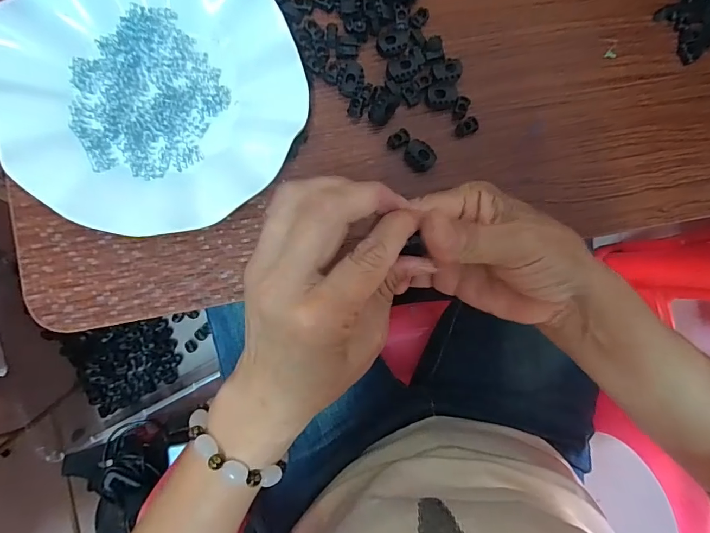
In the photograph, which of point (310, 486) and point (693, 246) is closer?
point (310, 486)

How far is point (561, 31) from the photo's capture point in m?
0.324

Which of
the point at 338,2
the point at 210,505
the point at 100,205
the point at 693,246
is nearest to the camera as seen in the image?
the point at 210,505

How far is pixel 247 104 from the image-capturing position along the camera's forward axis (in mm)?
291

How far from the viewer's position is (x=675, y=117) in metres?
0.320

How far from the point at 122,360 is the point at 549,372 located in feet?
2.206

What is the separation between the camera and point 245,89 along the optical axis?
0.292 m

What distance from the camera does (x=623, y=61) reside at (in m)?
0.323

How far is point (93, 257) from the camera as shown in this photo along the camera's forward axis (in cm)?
28.5

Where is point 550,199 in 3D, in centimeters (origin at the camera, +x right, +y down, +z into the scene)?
(14.1, -4.8, 30.6)

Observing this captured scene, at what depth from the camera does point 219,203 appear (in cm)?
27.8

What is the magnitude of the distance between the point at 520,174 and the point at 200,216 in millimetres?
223

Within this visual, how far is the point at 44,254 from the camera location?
0.282m

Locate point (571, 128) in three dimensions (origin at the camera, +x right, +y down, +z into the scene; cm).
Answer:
(16.2, -10.3, 31.6)

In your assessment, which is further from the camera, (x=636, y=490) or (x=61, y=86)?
(x=636, y=490)

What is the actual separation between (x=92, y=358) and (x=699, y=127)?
0.845 m

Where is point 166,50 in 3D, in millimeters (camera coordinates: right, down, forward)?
(-124, -143, 289)

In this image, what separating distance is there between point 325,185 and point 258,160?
104mm

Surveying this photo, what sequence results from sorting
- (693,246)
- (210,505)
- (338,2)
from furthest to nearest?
(693,246) > (338,2) > (210,505)

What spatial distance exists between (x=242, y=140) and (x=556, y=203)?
22.3 centimetres

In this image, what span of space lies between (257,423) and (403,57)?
25.5 cm

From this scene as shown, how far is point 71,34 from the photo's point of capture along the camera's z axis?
0.912ft
